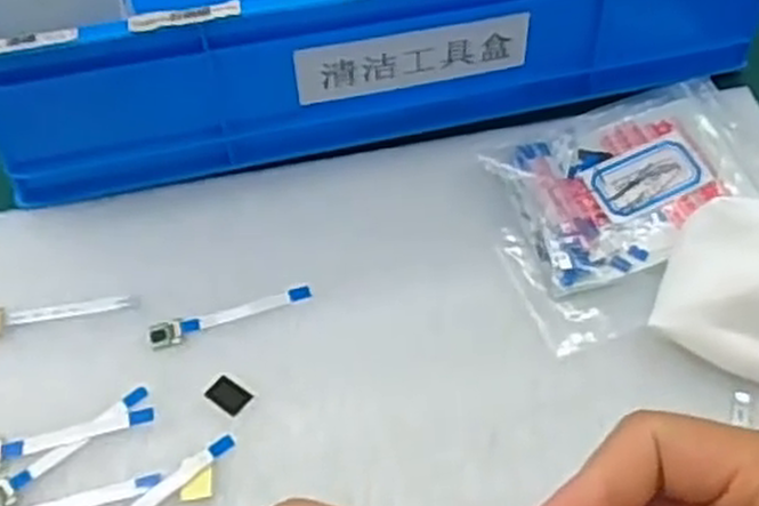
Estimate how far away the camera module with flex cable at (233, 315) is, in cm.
33.5
